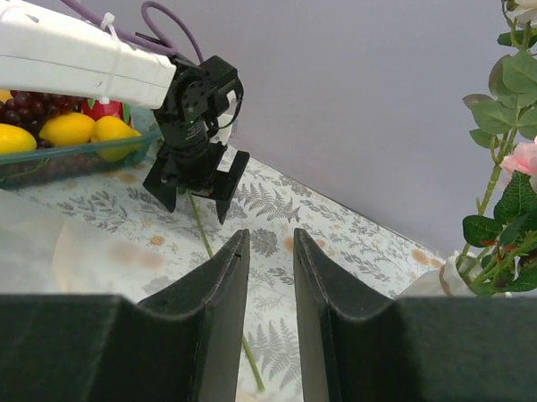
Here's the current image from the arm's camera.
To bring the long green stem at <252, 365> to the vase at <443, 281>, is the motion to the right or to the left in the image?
right
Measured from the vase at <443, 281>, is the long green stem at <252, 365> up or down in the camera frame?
down
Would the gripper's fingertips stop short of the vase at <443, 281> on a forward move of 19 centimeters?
no
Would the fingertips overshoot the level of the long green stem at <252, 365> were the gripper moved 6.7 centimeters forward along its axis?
yes
